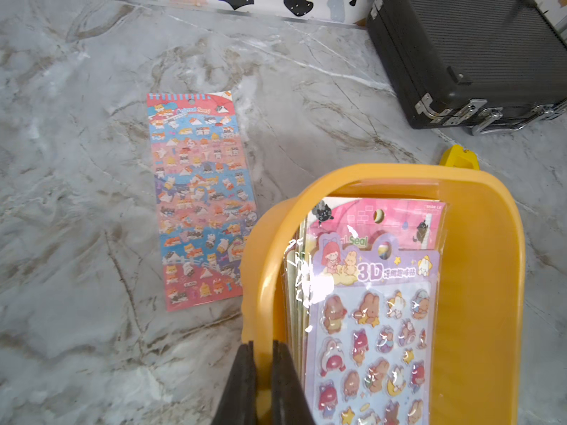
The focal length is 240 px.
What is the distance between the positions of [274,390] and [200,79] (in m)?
0.302

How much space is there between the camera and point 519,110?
1.166 feet

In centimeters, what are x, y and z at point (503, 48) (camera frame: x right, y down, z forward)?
(29.8, -20.9, 36.0)

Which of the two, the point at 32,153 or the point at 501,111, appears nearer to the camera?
the point at 32,153

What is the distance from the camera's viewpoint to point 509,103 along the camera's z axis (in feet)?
1.099

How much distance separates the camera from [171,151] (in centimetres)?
23.7

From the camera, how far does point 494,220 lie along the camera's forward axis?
13.8cm

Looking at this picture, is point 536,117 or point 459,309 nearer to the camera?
point 459,309

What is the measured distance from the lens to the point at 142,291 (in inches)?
7.38

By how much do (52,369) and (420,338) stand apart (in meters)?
0.248

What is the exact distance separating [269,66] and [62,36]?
0.232 metres

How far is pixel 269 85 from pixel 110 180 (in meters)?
0.209

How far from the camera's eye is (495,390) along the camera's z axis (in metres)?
0.146

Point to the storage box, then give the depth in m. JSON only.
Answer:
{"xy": [480, 258], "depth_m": 0.148}

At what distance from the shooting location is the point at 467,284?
153 millimetres

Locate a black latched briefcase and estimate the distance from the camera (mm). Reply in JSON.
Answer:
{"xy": [480, 62], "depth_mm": 333}

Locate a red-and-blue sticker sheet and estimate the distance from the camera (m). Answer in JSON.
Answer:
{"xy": [200, 198], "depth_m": 0.228}

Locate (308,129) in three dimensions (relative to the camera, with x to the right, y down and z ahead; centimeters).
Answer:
(2.8, -9.4, 29.6)

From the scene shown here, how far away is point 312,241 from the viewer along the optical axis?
0.378ft

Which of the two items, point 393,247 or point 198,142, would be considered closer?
point 393,247
